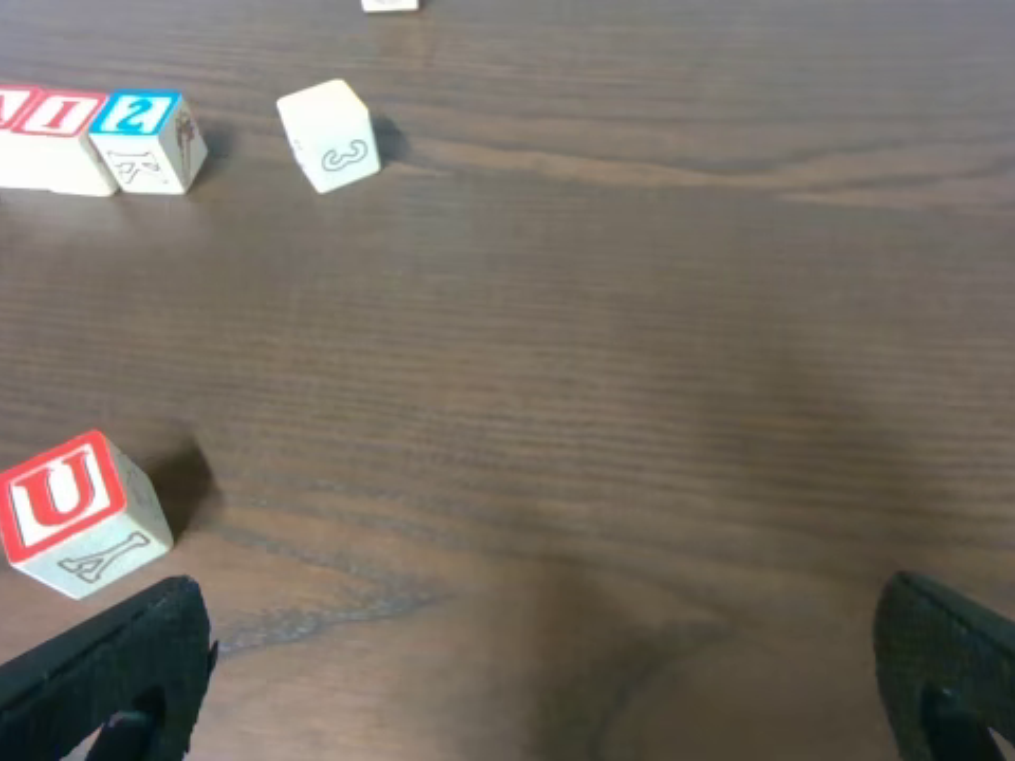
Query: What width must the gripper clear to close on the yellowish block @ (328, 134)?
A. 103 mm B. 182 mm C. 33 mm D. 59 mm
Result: C
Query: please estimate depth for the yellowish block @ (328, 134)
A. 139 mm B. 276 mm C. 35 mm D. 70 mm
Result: B
